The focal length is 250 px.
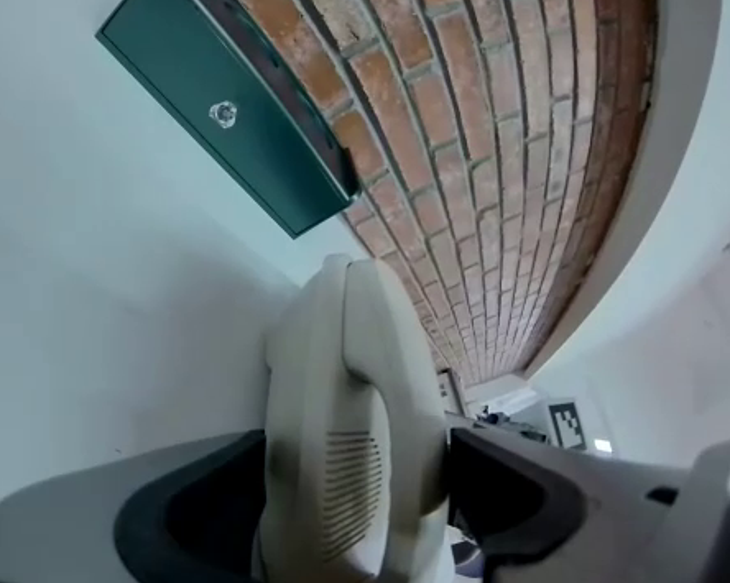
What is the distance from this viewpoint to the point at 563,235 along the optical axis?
607 mm

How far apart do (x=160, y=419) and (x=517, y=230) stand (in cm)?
70.0

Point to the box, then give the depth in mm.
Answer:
(226, 112), 143 mm

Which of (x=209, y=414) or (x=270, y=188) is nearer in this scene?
(x=209, y=414)

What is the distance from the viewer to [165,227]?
4.32 inches

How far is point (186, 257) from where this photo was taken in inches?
4.64

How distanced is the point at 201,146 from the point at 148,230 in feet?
0.324

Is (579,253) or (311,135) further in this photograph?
(579,253)

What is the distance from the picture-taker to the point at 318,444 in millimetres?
76

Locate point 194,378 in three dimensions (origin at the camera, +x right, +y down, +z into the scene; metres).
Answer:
(-0.077, 0.038, 0.095)

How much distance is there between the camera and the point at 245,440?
6.8 cm

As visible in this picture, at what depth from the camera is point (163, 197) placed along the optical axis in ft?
0.373

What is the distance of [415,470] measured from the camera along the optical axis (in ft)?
0.213

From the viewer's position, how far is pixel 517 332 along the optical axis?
1236mm

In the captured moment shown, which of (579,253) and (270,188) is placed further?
(579,253)

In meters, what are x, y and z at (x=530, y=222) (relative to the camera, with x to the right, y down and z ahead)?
(0.407, -0.177, 0.545)

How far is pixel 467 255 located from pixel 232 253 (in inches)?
22.66

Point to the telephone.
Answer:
(341, 447)

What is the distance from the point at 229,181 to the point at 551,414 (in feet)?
1.111
